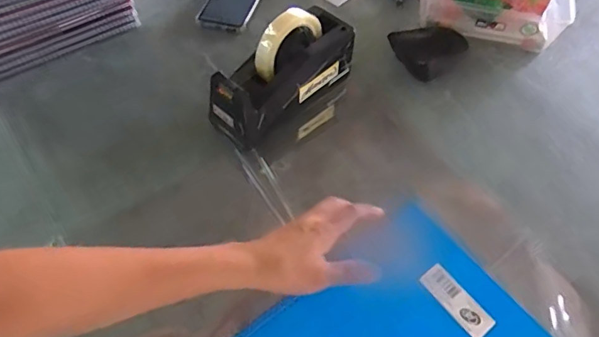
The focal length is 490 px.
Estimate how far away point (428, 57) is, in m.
0.710
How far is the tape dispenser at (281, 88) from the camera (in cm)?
62.5
